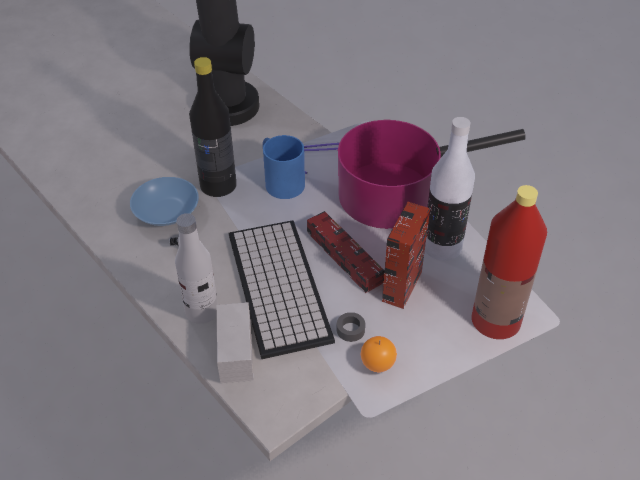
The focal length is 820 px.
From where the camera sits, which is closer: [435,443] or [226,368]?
[226,368]

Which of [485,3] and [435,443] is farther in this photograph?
[485,3]

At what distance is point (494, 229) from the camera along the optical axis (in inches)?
50.40

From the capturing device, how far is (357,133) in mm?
1661

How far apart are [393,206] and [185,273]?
435 mm

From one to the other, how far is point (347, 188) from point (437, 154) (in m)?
0.191

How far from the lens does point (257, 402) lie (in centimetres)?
134.4

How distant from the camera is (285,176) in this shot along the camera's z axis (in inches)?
64.06

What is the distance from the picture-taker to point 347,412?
226.0cm

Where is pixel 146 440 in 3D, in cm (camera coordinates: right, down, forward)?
(-46.6, 53.8, 220.4)

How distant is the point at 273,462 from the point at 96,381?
1.877 ft

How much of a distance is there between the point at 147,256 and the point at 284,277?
27.3 cm

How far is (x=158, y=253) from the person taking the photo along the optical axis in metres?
1.572

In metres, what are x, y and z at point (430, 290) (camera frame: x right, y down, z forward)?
(0.203, 0.093, 1.505)

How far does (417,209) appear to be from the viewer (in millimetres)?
1411

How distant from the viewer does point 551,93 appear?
3.247 meters

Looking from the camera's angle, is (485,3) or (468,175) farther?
(485,3)

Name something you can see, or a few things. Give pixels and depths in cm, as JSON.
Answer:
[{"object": "mug", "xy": [284, 173], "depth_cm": 162.1}, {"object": "keyboard", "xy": [280, 290], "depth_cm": 148.9}]
